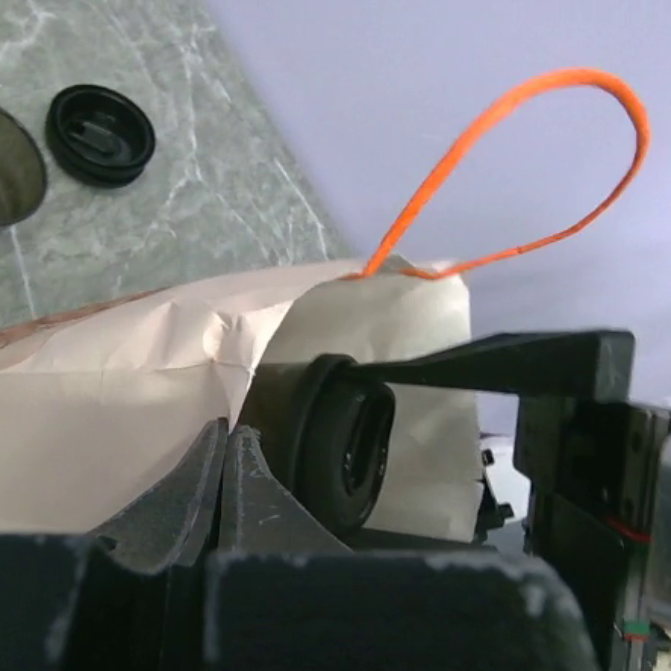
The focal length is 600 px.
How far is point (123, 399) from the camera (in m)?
0.164
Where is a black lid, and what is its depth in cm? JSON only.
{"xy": [99, 135], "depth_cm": 51.1}
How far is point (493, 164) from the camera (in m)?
0.668
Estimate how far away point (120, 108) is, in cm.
51.7
